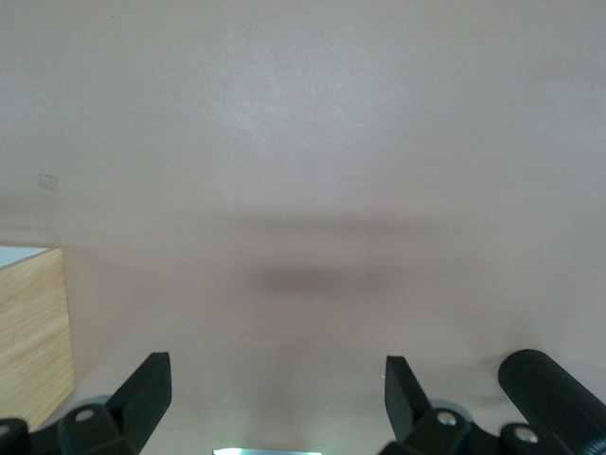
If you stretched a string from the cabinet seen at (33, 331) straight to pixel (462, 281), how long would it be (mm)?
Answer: 652 millimetres
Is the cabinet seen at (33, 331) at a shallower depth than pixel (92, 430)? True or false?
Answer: false
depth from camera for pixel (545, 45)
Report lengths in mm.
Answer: 509 millimetres
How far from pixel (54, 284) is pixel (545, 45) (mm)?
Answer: 807 millimetres
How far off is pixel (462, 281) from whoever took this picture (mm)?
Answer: 583 millimetres
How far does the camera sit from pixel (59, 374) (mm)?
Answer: 587 millimetres
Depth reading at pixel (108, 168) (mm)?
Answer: 551 millimetres
